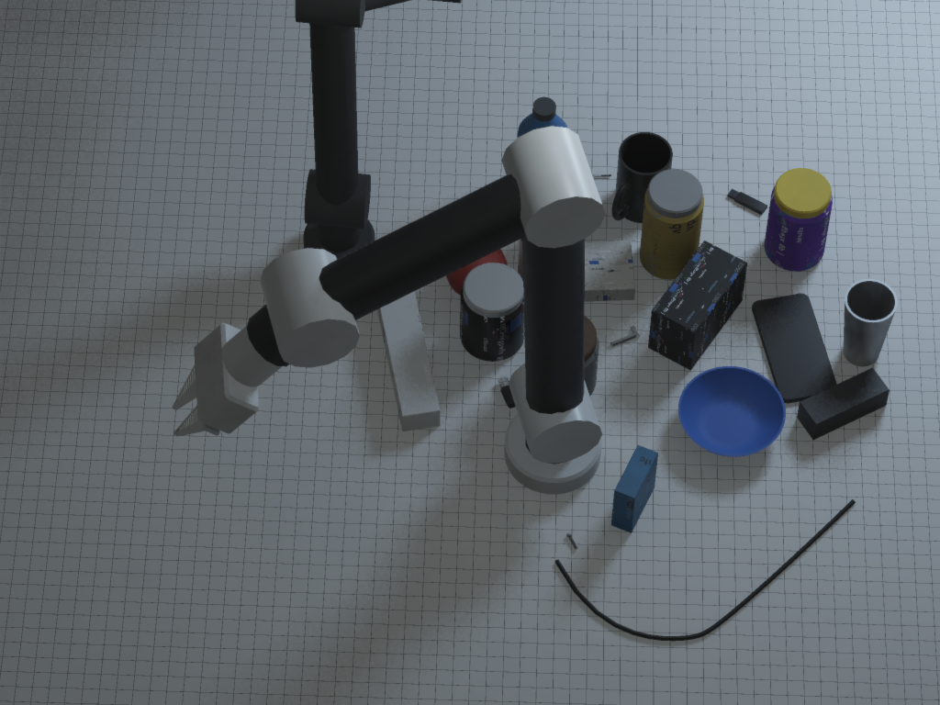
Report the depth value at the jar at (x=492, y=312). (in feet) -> Roughly 13.7 ft from the viewpoint.
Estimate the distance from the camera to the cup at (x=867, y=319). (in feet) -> Close to 13.7 ft.
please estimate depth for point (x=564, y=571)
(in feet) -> Roughly 13.4 ft.
